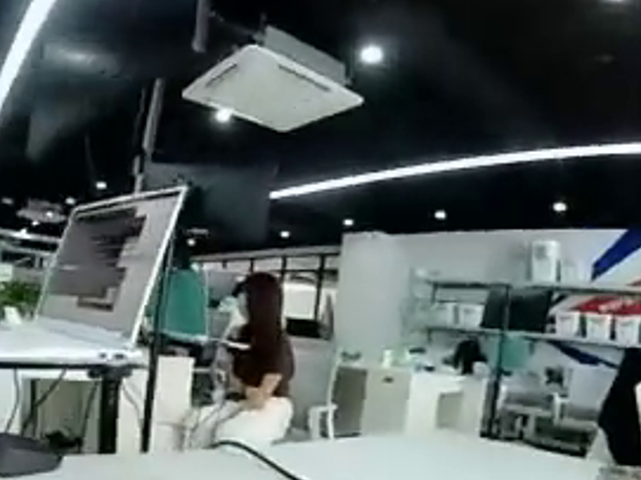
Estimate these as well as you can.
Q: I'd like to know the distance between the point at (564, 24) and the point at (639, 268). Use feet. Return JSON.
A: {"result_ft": 10}
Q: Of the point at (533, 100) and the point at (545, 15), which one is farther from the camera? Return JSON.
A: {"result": "point at (533, 100)"}
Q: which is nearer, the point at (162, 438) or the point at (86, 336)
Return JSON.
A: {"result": "point at (86, 336)"}
